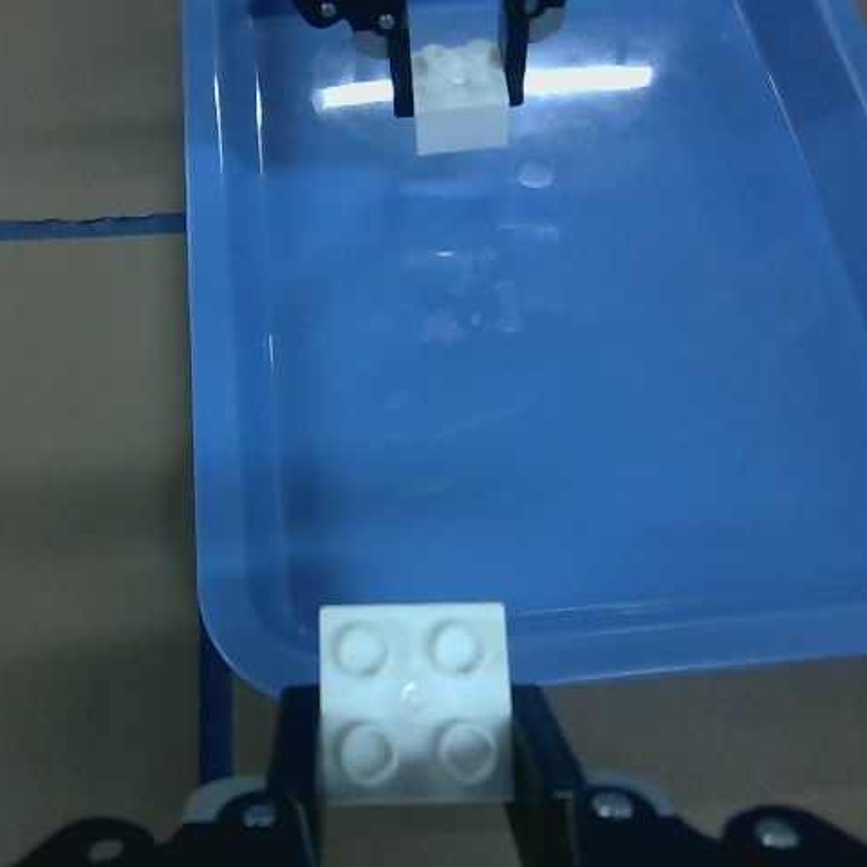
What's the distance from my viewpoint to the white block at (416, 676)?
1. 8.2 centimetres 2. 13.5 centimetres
2

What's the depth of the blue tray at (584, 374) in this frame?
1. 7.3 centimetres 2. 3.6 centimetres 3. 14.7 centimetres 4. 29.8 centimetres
4

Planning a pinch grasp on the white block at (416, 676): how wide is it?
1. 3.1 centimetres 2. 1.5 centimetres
1

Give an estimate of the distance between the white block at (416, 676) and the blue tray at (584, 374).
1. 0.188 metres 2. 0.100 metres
1

